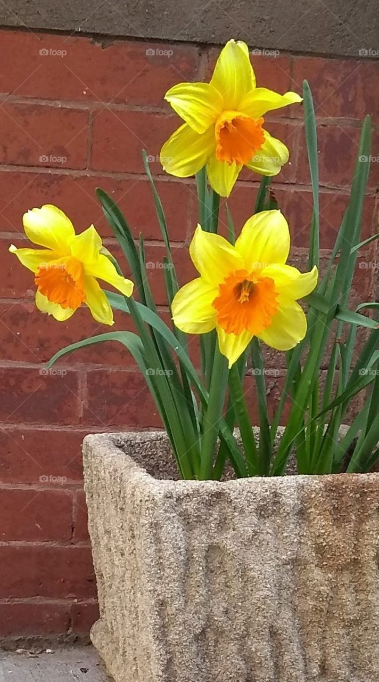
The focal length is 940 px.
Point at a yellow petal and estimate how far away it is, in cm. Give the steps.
Pixel: (233, 74)
Edges: (231, 108), (235, 40)
Apparent span = √((235 - 231)² + (108 - 40)²) = 68 px
True span ≈ 3.9 cm
Distance = focal length × true span / apparent span = 940 × 3.9 / 68 = 53.9 cm
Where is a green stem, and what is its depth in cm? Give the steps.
Pixel: (213, 413)
Edges: (204, 479), (217, 344)
Apparent span = √((217 - 204)² + (479 - 344)²) = 136 px
True span ≈ 9.1 cm
Distance = focal length × true span / apparent span = 940 × 9.1 / 136 = 62.9 cm
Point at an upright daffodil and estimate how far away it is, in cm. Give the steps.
Pixel: (245, 289)
Edges: (219, 346), (286, 220)
Apparent span = √((286 - 219)² + (346 - 220)²) = 143 px
True span ≈ 8.2 cm
Distance = focal length × true span / apparent span = 940 × 8.2 / 143 = 53.9 cm
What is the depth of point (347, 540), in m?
0.62
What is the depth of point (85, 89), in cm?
90.8
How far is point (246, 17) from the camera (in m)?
0.92
